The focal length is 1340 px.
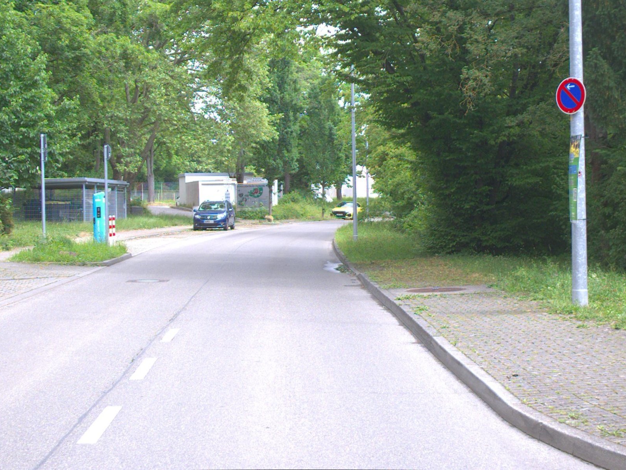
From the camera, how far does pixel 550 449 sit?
8519 millimetres

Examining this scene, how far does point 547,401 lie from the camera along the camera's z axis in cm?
971

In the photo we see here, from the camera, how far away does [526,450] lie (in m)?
8.58

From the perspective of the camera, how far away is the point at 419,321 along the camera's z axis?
15953mm

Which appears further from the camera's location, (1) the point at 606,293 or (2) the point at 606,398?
(1) the point at 606,293

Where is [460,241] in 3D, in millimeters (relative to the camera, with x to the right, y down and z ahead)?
(3481, 152, 31619)

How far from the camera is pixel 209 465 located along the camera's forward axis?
7921 mm

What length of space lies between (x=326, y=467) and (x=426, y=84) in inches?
899

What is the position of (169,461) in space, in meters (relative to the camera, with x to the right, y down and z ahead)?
(-0.86, 1.35, 8.04)

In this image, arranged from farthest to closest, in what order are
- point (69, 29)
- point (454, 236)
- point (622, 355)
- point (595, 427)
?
point (69, 29)
point (454, 236)
point (622, 355)
point (595, 427)

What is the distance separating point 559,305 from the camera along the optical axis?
1678 cm

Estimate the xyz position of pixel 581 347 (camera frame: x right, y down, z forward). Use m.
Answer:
(2.52, 1.04, 12.60)

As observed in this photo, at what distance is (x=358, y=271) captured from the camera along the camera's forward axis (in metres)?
29.7

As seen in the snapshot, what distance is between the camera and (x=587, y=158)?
96.4 feet

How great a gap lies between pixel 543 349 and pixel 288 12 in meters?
20.6

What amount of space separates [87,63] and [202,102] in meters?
22.4

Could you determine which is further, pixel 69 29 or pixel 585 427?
pixel 69 29

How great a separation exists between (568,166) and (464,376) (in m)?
17.9

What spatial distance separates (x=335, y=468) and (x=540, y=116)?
59.0 ft

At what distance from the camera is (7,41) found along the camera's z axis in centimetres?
3857

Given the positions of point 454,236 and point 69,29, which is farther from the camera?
point 69,29

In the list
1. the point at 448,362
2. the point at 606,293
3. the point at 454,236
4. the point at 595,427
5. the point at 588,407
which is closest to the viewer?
the point at 595,427

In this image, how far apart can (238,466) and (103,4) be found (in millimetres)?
55272
